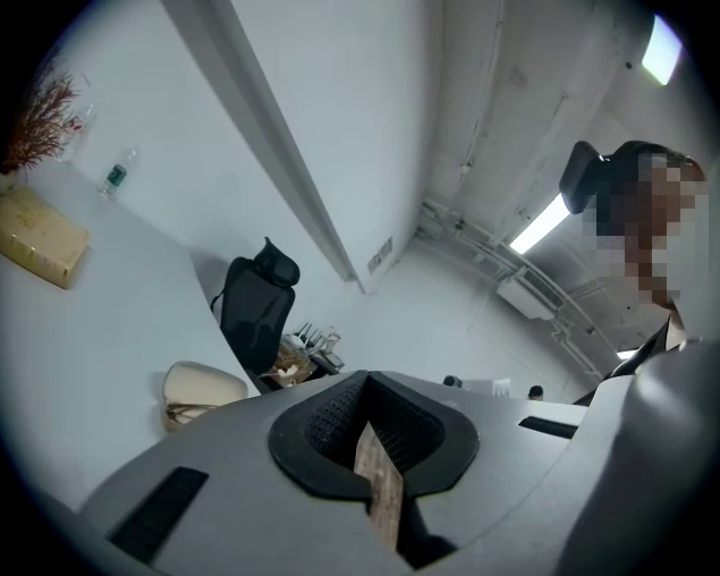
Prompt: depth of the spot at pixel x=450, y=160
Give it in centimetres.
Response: 151.8 centimetres.

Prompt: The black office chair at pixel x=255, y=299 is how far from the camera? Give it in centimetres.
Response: 76.8 centimetres.

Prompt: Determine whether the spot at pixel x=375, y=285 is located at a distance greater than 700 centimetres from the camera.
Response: No.

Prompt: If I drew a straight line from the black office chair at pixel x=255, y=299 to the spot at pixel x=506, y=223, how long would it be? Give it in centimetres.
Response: 284.3 centimetres.

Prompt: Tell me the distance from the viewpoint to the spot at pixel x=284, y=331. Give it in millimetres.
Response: 1855 millimetres.

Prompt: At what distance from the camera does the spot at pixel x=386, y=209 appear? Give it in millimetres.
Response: 1708 millimetres.

